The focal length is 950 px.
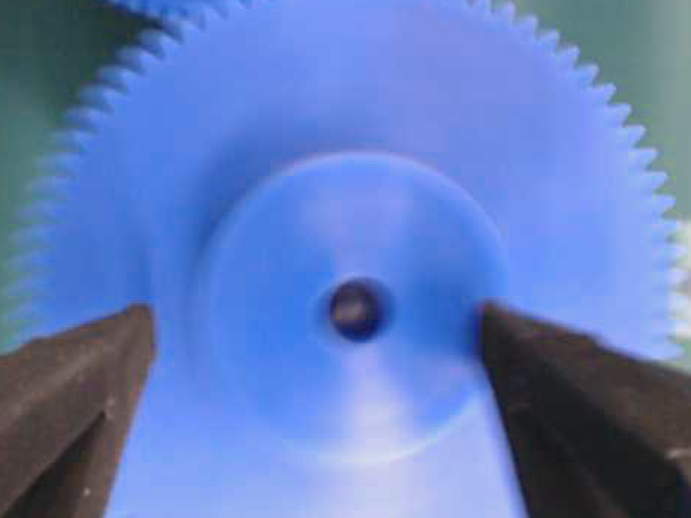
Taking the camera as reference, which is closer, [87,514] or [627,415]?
[627,415]

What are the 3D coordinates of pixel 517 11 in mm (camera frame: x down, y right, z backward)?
(-70, 49, -272)

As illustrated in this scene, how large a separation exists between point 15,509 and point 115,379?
23mm

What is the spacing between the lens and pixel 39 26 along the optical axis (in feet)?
0.924

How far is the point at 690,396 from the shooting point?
0.358ft

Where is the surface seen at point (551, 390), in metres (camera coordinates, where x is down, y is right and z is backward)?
(0.017, 0.027, -0.124)

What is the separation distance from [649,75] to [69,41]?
169 mm

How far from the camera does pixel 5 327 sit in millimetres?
289

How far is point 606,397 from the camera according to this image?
110 mm

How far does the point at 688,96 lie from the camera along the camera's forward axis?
0.892ft

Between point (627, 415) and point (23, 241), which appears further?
point (23, 241)

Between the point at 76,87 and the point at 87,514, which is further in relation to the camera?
the point at 76,87

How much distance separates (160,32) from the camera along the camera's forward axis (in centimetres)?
27.9

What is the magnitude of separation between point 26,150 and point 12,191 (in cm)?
1.3

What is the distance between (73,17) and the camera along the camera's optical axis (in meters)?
0.281

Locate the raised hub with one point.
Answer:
[352, 236]

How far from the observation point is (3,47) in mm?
283

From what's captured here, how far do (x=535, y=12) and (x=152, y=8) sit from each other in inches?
4.32
